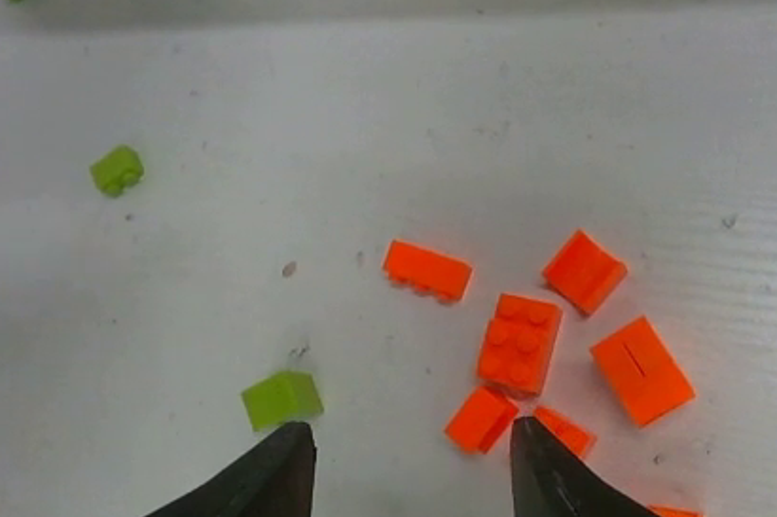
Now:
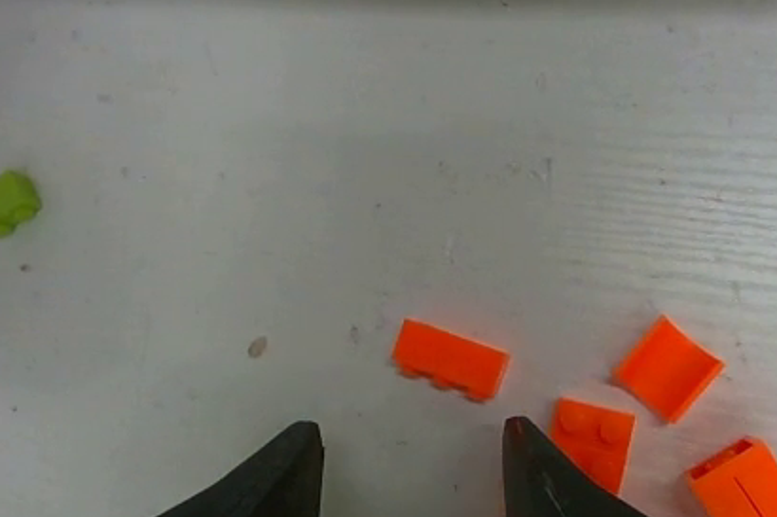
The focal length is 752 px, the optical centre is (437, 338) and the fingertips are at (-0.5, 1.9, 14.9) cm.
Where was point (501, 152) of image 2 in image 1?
[472, 120]
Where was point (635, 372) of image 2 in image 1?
[560, 274]
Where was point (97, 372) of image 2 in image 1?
[172, 293]
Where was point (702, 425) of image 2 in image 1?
[611, 316]
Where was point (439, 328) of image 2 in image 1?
[420, 247]
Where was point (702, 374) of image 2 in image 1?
[609, 274]
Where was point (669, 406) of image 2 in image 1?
[586, 300]
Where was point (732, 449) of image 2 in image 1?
[626, 326]
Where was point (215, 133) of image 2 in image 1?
[269, 116]
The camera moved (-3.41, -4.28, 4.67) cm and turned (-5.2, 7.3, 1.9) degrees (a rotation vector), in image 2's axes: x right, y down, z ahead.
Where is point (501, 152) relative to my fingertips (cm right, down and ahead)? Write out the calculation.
Same point in image 1: (472, 120)
Lens distortion: small
With the camera's turn undone = (472, 120) rotated by (5.2, -7.3, -1.9) degrees = (367, 44)
Shift in x = 367 - 501 = -134 px
Pixels from centre = 367 - 437 = -70 px
Depth = (focal length * move right - pixels from centre * move ahead) / shift = (752 * (-3.41) - (-70) * 4.67) / (-134) = (-2564.32 - (-326.9)) / (-134) = -2237.42 / (-134) = 16.7 cm
Right of the camera = (x - centre x) * depth / focal length = (501 - 437) * 16.7 / 752 = 1.4 cm
Down from the camera = (y - centre y) * depth / focal length = (152 - 338) * 16.7 / 752 = -4.1 cm
From the fingertips = (right, down, depth) - fingertips = (1.4, -4.1, 16.7) - (-0.5, 1.9, 14.9) = (1.9, -6.0, 1.8) cm
If I closed now, would that point be between the fingertips? no
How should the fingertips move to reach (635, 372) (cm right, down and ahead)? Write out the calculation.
Same point in image 1: (560, 274)
Lens distortion: small
With the camera's turn undone = (560, 274) rotated by (5.2, -7.3, -1.9) degrees = (461, 203)
Shift in x = 461 - 635 = -174 px
Pixels from centre = 461 - 437 = 24 px
Depth = (focal length * move right - pixels from centre * move ahead) / shift = (752 * (-3.41) - 24 * 4.67) / (-174) = (-2564.32 - 112.08) / (-174) = -2676.4 / (-174) = 15.4 cm
Right of the camera = (x - centre x) * depth / focal length = (635 - 437) * 15.4 / 752 = 4.1 cm
Down from the camera = (y - centre y) * depth / focal length = (372 - 338) * 15.4 / 752 = 0.7 cm
From the fingertips = (right, down, depth) - fingertips = (4.1, 0.7, 15.4) - (-0.5, 1.9, 14.9) = (4.6, -1.2, 0.5) cm
If I closed now, would that point be between the fingertips? maybe
